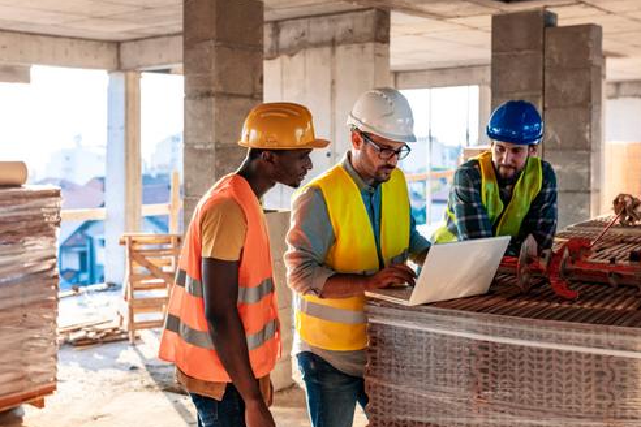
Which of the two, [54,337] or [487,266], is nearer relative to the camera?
[487,266]

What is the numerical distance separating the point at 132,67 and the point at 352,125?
12.7 metres

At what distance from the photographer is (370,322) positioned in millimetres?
2760

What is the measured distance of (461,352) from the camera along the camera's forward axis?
2.51 metres

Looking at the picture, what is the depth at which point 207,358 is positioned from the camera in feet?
10.0

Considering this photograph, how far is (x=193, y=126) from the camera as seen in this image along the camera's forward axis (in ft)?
31.6

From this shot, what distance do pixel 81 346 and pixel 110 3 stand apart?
446cm

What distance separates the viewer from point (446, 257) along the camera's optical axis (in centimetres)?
253

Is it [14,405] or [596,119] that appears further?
[596,119]

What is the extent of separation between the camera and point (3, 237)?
6.70m

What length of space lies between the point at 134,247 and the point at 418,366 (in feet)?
27.6

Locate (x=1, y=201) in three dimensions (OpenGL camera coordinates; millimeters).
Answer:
(-2468, 95, -6690)

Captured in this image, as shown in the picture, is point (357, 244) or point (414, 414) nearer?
point (414, 414)

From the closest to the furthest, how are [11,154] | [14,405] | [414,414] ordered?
1. [414,414]
2. [14,405]
3. [11,154]

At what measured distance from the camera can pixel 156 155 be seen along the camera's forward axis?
28.3 metres

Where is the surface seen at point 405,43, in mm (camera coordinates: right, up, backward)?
(1609, 3202, -16017)

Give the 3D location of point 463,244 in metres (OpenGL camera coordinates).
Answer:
(0.44, -0.09, -2.58)

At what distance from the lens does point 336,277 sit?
124 inches

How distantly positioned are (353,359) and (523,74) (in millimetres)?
9060

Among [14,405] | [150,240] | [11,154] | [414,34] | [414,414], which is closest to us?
[414,414]

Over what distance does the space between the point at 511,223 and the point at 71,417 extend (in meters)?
4.62

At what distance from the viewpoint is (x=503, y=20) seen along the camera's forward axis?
11.7 m

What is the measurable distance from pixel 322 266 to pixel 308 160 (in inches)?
16.4
